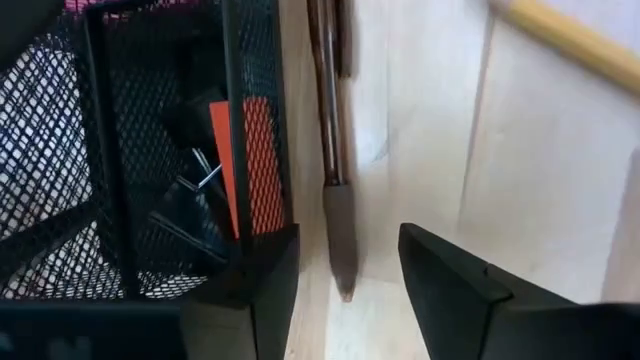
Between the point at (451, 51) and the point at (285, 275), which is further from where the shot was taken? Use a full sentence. As for the point at (285, 275) and the point at (451, 51), the farther away is the point at (451, 51).
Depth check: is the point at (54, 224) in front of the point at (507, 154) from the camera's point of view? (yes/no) No.
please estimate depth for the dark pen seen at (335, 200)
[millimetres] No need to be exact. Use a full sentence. In this image, the depth of the dark pen seen at (335, 200) is roughly 119 millimeters.
